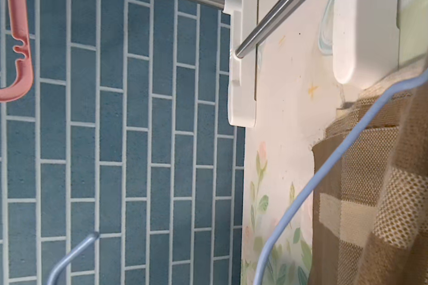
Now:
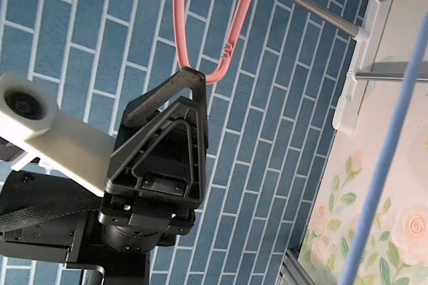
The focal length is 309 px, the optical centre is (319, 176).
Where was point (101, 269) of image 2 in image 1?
moved
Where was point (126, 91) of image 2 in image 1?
out of view
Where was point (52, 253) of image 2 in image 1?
moved
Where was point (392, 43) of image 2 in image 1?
[266, 1]
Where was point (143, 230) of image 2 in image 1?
moved
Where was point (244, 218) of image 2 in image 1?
[159, 267]
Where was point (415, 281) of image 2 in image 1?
out of view
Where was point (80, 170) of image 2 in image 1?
moved
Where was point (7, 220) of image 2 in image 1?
moved
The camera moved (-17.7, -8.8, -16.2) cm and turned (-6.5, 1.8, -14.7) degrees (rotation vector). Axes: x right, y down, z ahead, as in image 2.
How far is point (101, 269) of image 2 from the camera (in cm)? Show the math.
Same point in image 1: it moved, so can't triangulate
Depth ≈ 29.1 cm
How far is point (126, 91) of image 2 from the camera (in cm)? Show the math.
Same point in image 1: out of view, so can't triangulate
Depth ≈ 57.9 cm
